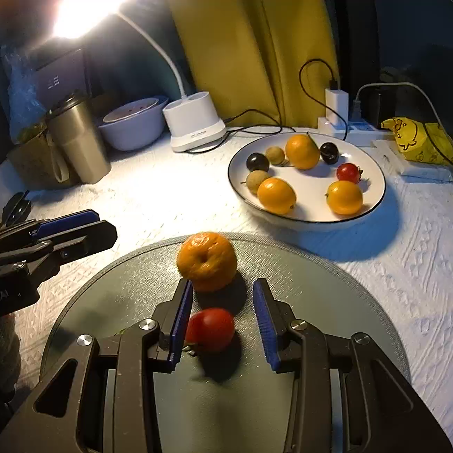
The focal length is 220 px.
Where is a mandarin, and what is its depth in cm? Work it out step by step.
Pixel: (206, 261)
Endpoints: (198, 233), (215, 291)
Apparent size = sqrt((215 - 198)^2 + (291 - 233)^2) = 60 px
True size ≈ 4.3 cm
Distance from the camera = focal length * true size / apparent size = 220 * 4.3 / 60 = 15.8 cm
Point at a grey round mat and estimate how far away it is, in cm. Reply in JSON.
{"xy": [347, 300], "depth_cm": 13.5}
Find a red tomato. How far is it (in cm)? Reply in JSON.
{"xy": [211, 329], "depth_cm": 11.8}
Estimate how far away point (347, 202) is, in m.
0.17
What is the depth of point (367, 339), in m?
0.06
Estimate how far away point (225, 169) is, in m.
0.29
